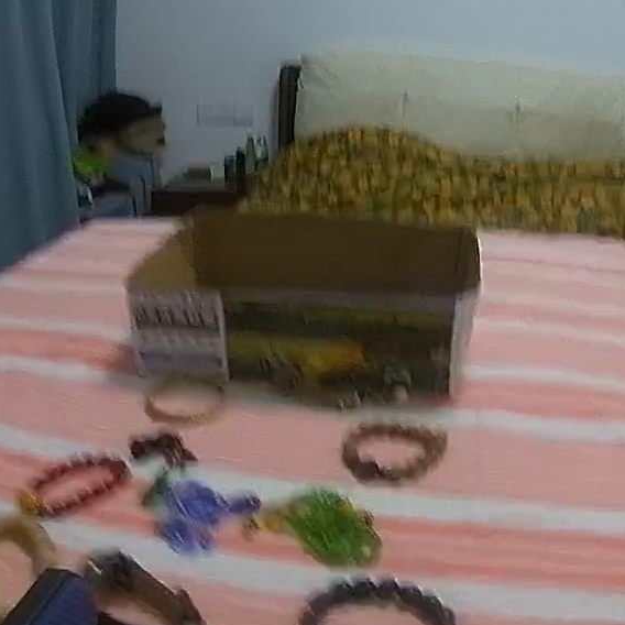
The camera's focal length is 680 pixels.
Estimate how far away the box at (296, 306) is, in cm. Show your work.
True size: about 28.3 cm
Opposite edges: (128, 293), (471, 321)
Size in pixels = sqrt((471 - 128)^2 + (321 - 293)^2) = 344 px
Depth = focal length * true size / size in pixels = 680 * 28.3 / 344 = 55.9 cm
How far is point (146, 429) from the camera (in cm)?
49.6
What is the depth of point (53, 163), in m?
2.047
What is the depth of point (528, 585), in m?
0.361
